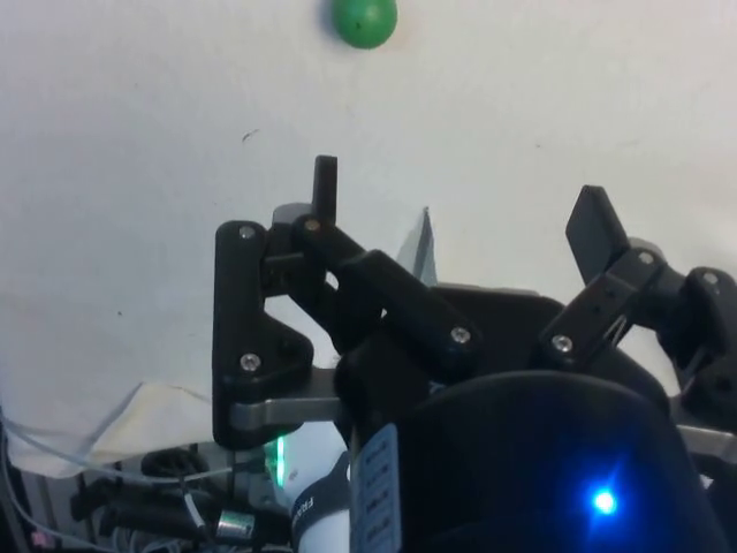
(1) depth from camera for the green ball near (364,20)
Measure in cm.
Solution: 44.8 centimeters
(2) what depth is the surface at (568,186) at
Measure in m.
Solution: 0.584 meters
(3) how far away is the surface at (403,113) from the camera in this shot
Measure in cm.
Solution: 53.2 centimeters
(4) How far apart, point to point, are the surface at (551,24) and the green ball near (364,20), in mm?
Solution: 142 millimeters
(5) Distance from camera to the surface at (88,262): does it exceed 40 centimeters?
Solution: Yes
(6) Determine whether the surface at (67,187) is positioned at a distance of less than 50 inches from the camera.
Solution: Yes
